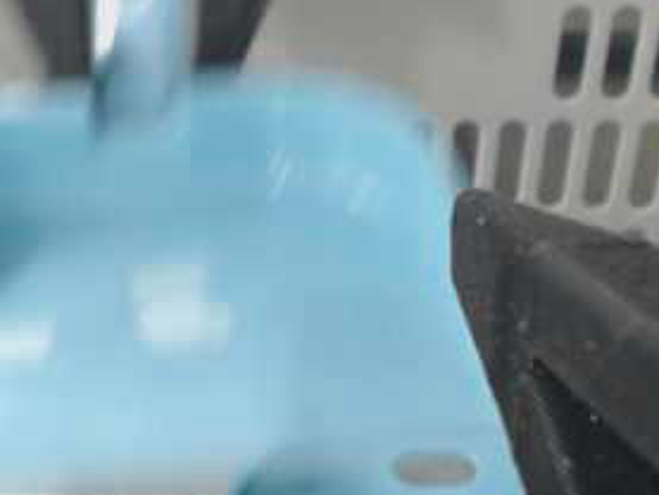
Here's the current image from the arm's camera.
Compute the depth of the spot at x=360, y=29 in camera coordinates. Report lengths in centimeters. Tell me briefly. The spot at x=360, y=29 appears at a camera distance of 49.6cm.
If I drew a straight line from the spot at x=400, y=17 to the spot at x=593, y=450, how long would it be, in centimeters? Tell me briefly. The spot at x=593, y=450 lies at a distance from the spot at x=400, y=17 of about 37.4cm.
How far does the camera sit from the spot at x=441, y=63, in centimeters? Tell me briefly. The estimated depth of the spot at x=441, y=63 from the camera is 50.3cm.
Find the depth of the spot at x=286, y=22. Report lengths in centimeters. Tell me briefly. In camera coordinates, the spot at x=286, y=22 has a depth of 49.3cm.
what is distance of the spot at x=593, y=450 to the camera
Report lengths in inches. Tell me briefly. In camera coordinates, the spot at x=593, y=450 has a depth of 5.2in.
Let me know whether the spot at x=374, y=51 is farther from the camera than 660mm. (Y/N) N.
